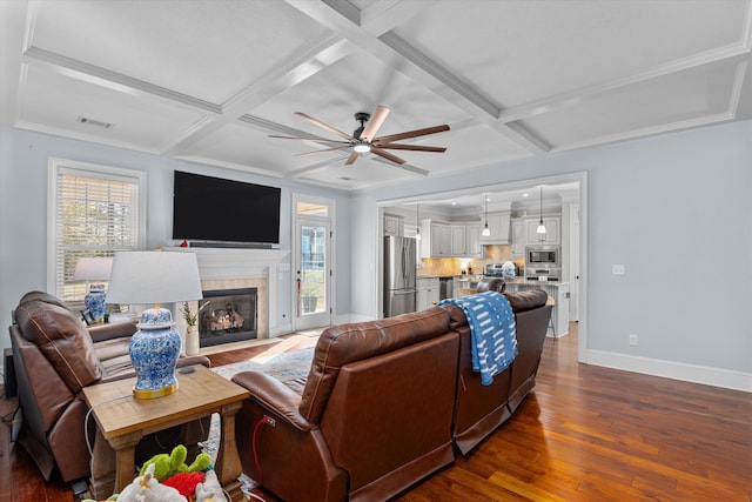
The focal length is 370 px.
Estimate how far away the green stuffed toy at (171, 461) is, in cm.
103.3
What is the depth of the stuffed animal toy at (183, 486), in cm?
95.5
